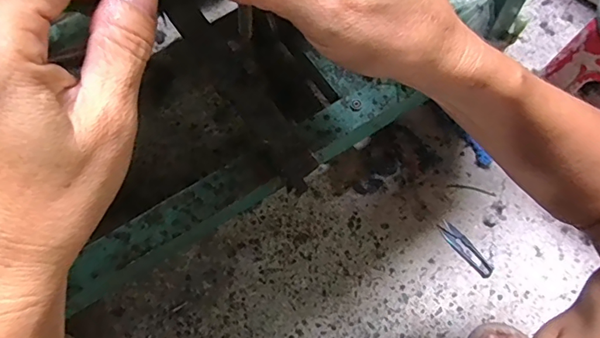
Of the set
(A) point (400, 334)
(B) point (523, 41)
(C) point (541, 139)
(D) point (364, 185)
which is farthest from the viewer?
(B) point (523, 41)

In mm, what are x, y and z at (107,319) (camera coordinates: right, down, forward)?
(-280, 219, 668)

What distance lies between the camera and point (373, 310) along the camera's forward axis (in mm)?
665

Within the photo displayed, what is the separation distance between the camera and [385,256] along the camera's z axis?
0.693 meters

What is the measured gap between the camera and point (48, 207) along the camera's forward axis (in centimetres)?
14.7

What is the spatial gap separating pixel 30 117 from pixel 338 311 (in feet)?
1.946

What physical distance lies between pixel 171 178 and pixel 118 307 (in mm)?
211

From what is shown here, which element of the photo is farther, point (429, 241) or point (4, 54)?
point (429, 241)

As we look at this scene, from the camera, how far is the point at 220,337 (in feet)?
2.172

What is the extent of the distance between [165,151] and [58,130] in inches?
25.62

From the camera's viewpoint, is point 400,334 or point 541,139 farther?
point 400,334

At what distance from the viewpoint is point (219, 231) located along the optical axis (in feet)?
2.382

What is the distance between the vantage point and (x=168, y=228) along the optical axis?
0.581 meters

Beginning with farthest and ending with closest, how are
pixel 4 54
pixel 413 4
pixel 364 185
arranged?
1. pixel 364 185
2. pixel 413 4
3. pixel 4 54

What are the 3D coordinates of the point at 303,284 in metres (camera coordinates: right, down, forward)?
(0.005, 0.172, 0.685)

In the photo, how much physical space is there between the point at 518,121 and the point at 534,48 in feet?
2.236

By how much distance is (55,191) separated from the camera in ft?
0.481

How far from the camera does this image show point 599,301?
315mm

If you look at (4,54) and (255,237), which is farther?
(255,237)

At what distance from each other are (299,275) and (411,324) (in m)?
0.175

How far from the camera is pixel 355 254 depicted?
0.697 m

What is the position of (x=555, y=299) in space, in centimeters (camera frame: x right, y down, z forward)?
(36.5, 18.7, 65.8)

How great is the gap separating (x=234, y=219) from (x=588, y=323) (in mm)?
512
